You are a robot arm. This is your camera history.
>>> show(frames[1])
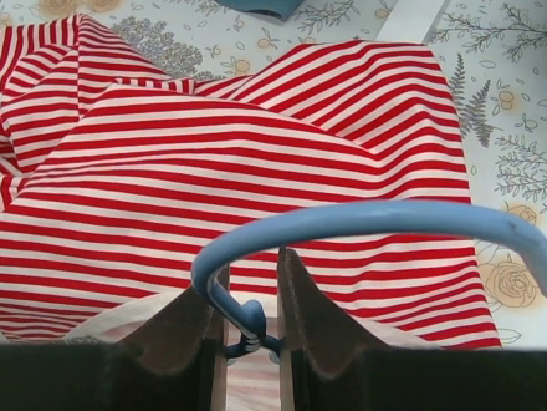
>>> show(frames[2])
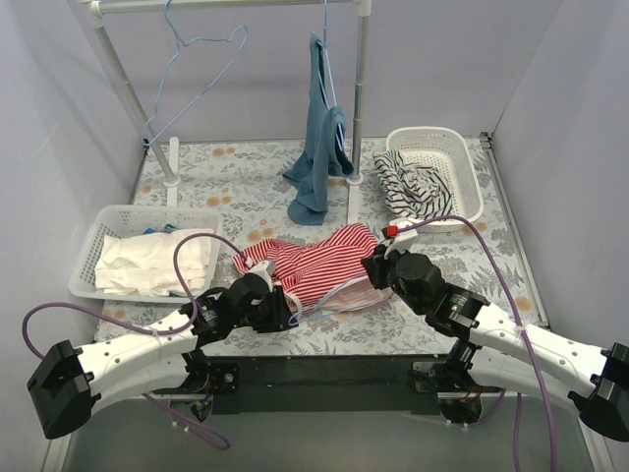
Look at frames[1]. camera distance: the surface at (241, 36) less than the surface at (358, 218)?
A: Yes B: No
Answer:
B
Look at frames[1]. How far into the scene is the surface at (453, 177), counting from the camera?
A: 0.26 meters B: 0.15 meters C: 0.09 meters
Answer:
A
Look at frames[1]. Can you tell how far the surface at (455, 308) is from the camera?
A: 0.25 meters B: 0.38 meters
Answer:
A
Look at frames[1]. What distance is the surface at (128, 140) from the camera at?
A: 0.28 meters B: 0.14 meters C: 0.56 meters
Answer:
A
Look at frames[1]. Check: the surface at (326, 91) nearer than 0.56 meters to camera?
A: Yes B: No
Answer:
A
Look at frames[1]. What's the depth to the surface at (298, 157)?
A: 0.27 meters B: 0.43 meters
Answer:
A
